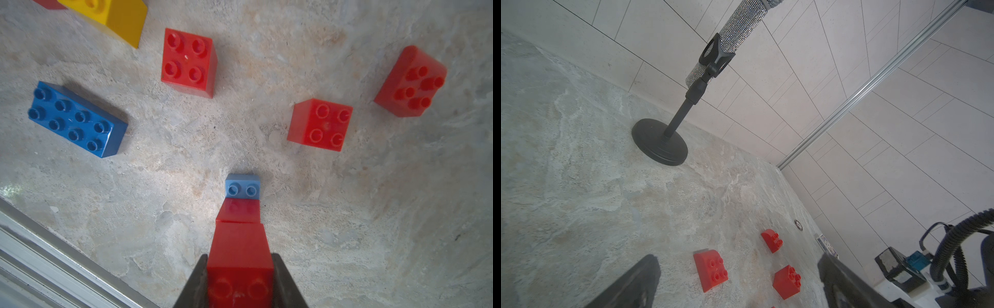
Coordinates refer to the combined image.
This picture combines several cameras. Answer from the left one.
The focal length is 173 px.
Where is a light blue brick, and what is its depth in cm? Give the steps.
Pixel: (242, 186)
Endpoints: (225, 185), (260, 187)
Size in pixels = √((260 − 225)² + (187 − 185)²) = 35 px
Real size ≈ 3.2 cm
Distance from the camera = focal length × real size ÷ size in pixels = 173 × 3.2 ÷ 35 = 15.8 cm
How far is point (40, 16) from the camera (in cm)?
14.3
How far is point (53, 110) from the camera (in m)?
0.140
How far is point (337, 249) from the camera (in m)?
0.193
